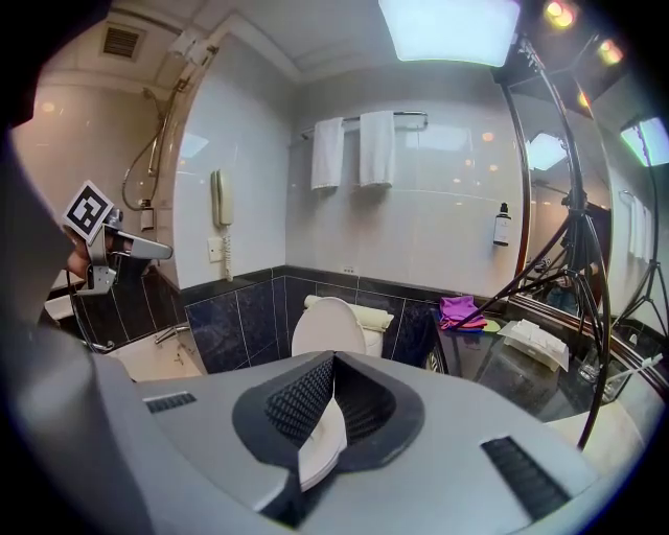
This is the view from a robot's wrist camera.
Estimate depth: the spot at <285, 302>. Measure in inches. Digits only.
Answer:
39.1
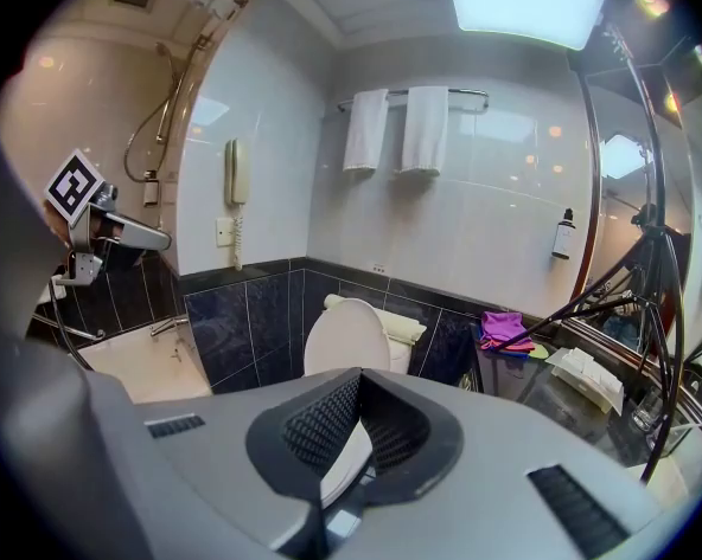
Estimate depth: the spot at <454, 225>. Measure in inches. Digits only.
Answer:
21.9
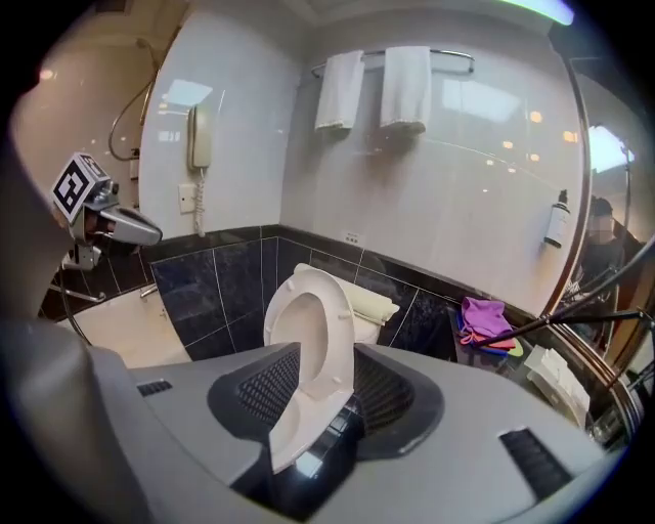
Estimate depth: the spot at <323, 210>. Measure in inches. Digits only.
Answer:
23.7
